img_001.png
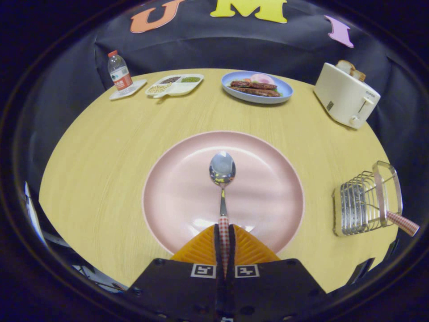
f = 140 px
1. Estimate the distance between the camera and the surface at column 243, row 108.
Somewhere near 30.0 centimeters.
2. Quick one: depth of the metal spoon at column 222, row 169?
Approximately 19.0 centimeters.
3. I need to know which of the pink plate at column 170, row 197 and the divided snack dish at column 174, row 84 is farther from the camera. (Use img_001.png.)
That's the divided snack dish.
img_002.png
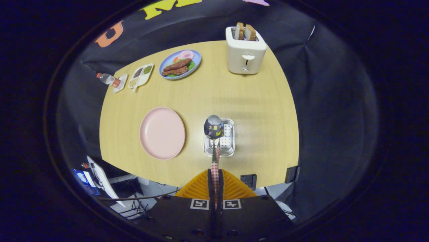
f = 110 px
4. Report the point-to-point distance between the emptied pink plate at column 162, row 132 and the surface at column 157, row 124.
Estimated: 4.3 centimeters.
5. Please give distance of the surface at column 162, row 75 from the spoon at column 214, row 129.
~39.1 centimeters
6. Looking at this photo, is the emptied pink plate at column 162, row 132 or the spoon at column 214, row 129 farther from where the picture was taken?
The emptied pink plate is farther.
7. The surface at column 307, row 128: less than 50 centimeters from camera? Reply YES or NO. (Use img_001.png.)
YES
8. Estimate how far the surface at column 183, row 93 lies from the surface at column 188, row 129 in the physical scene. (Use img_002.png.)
Looks like 16.7 centimeters.
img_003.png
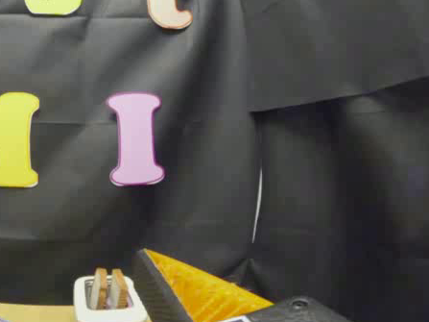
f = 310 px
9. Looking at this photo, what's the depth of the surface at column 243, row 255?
It's 95.5 centimeters away.
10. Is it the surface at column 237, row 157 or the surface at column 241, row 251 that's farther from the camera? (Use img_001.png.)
Probably the surface at column 237, row 157.
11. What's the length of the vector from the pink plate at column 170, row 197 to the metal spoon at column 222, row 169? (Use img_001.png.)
About 8.1 centimeters apart.
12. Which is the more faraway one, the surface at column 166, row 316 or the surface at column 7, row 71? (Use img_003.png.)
The more distant is the surface at column 7, row 71.
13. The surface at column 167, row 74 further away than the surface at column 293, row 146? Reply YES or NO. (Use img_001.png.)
YES
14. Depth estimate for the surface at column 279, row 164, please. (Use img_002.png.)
It's about 32.0 centimeters away.
